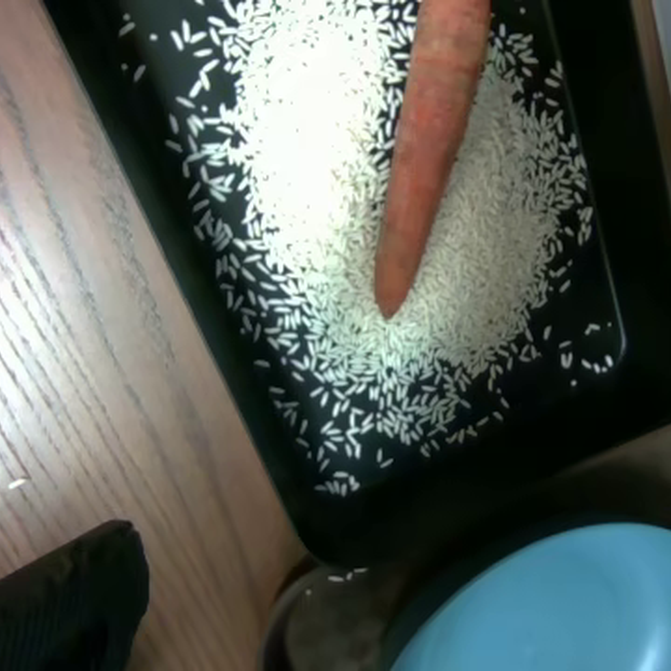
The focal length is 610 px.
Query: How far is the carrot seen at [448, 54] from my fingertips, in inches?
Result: About 7.1 inches from the carrot seen at [448, 54].
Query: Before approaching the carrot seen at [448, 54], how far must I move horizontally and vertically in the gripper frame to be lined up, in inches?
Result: Go 0.4 inches right and 2.7 inches up.
